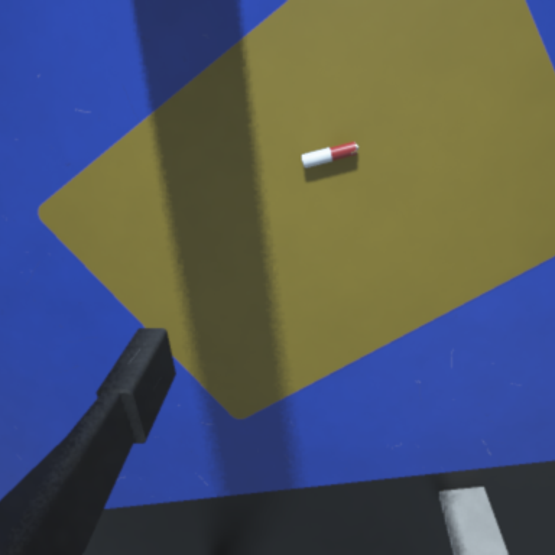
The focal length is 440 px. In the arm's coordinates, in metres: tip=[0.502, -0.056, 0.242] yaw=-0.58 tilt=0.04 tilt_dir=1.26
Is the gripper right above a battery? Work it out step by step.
Battery: pixel (330, 155)
Spot straight below the gripper: (342, 158)
Offset right in the picture ≈ -0.009 m
Offset up in the picture ≈ 0.003 m
Picture right, in the arm's axes = (cos(yaw), sin(yaw)) = (cos(-0.58), sin(-0.58)) = (0.836, -0.548)
Picture up, in the arm's axes = (-sin(yaw), cos(yaw)) = (0.548, 0.836)
Move = offset right × picture right + offset up × picture up = -0.009 × (0.836, -0.548) + 0.003 × (0.548, 0.836) = (-0.006, 0.007) m
Goal = tip + move = (0.502, -0.056) + (-0.006, 0.007) = (0.496, -0.049) m
Distance to move = √((-0.006)² + 0.007²) = 0.009 m
Lined up (within 0.02 m)? 0.009 < 0.02, so yes
